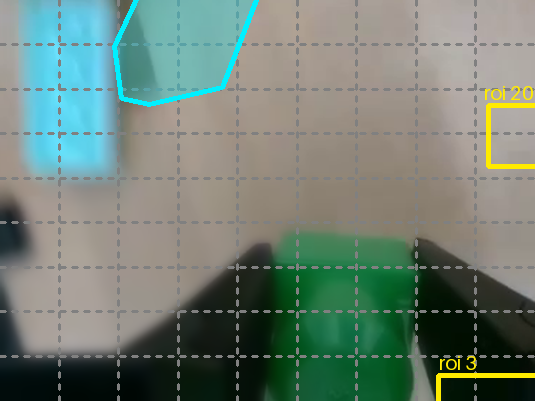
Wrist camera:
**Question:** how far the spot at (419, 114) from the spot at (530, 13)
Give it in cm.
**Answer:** 5 centimeters

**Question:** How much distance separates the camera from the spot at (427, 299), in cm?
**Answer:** 9 centimeters

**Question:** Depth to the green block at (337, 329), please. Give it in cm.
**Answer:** 8 centimeters

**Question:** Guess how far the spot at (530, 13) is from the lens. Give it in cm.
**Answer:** 14 centimeters

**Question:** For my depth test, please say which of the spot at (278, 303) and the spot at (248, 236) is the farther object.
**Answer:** the spot at (248, 236)

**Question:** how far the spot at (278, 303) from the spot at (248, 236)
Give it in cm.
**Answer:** 8 centimeters

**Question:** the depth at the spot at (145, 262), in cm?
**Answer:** 18 centimeters

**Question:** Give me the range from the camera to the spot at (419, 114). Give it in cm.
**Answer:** 15 centimeters

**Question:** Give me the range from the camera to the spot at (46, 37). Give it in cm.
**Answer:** 16 centimeters

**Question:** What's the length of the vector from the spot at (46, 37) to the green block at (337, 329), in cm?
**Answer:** 15 centimeters

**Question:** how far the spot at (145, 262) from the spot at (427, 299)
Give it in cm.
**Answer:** 12 centimeters

